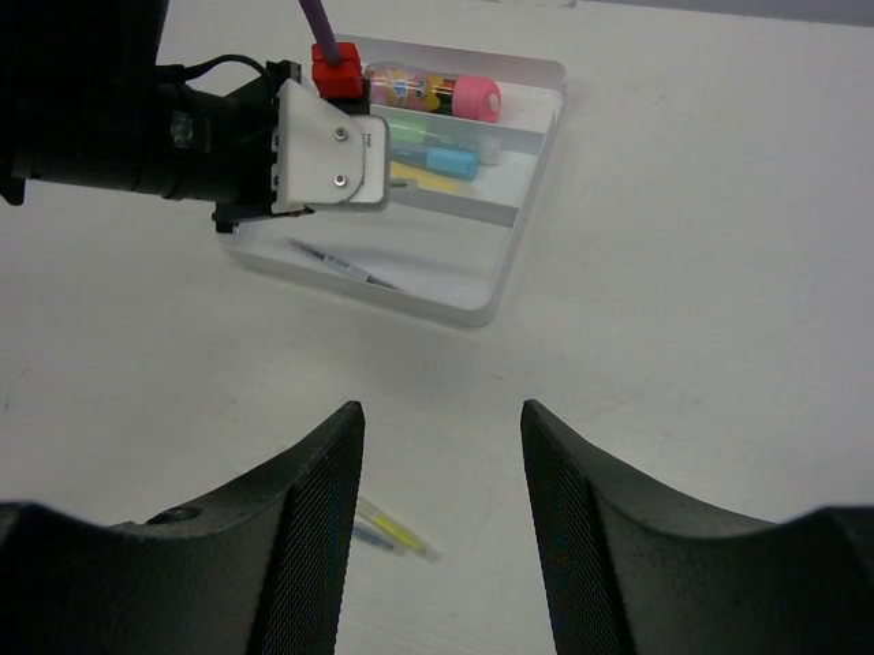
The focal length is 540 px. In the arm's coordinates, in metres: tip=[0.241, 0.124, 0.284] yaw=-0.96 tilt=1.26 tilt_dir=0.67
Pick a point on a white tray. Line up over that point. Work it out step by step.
White tray: pixel (444, 246)
Where the gripper would land: (509, 494)
Gap right in the picture ≈ -0.049 m
Gap up in the picture ≈ 0.215 m
Picture right, in the arm's axes = (cos(yaw), sin(yaw)) = (cos(-0.96), sin(-0.96)) = (0.574, -0.819)
Picture up, in the arm's axes = (-sin(yaw), cos(yaw)) = (0.819, 0.574)
Move = gap right × picture right + gap up × picture up = -0.049 × (0.574, -0.819) + 0.215 × (0.819, 0.574) = (0.148, 0.164) m
Target = tip + move = (0.241, 0.124) + (0.148, 0.164) = (0.389, 0.288) m
Length of the move = √(0.148² + 0.164²) = 0.221 m
Lined up before the move (within 0.02 m)? 0.221 ≥ 0.02, so no
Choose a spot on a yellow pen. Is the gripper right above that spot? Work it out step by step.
Yellow pen: pixel (372, 511)
Where the gripper would land: (509, 494)
Gap right in the picture ≈ -0.105 m
Gap up in the picture ≈ -0.011 m
Picture right, in the arm's axes = (cos(yaw), sin(yaw)) = (cos(-0.96), sin(-0.96)) = (0.574, -0.819)
Picture up, in the arm's axes = (-sin(yaw), cos(yaw)) = (0.819, 0.574)
Move = gap right × picture right + gap up × picture up = -0.105 × (0.574, -0.819) + (-0.011) × (0.819, 0.574) = (-0.069, 0.080) m
Target = tip + move = (0.241, 0.124) + (-0.069, 0.080) = (0.172, 0.204) m
Length of the move = √((-0.069)² + 0.080²) = 0.106 m
Lined up (within 0.02 m)? 0.106 ≥ 0.02, so no
